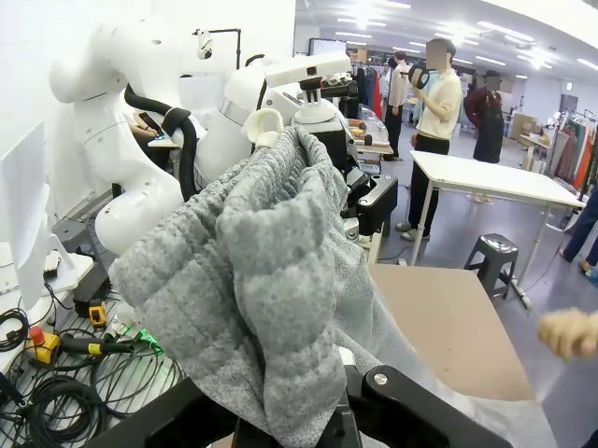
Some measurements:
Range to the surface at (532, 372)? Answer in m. Close to 1.54 m.
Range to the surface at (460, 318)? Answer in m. Close to 0.72 m.
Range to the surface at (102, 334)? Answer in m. Close to 0.77 m.
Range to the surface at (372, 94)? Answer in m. Close to 3.83 m.
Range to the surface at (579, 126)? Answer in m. Close to 3.43 m.
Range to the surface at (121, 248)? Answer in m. Close to 0.61 m.
